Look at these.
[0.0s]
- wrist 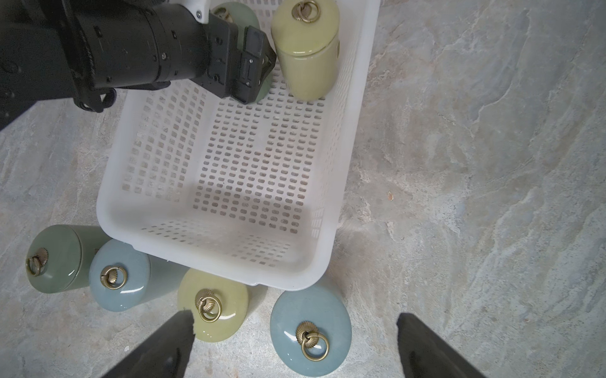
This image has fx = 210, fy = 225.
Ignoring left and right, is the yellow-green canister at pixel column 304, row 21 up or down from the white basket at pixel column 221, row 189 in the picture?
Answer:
up
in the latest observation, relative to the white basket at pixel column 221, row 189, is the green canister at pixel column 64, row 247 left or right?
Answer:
left
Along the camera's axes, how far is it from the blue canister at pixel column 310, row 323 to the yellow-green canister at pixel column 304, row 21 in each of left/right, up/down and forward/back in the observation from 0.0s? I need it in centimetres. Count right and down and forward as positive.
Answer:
-0.4, -29.3, 3.6
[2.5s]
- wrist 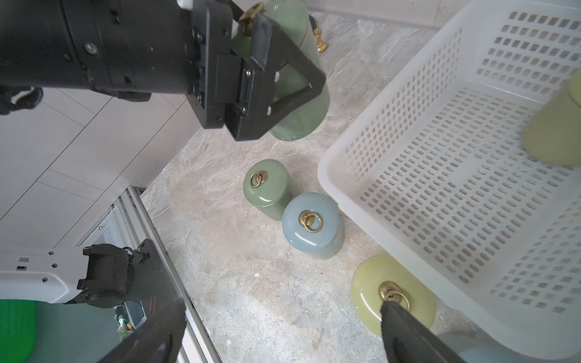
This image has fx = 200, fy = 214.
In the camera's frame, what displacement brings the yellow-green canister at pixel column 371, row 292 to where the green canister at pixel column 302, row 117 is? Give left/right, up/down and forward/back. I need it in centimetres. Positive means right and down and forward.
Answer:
-7.8, -16.8, -2.7
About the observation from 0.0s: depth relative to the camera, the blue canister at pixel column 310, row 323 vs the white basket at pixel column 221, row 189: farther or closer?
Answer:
closer
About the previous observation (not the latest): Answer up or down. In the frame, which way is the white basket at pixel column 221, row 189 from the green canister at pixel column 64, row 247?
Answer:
up
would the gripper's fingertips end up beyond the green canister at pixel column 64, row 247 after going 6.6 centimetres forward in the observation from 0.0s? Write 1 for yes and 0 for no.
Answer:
0
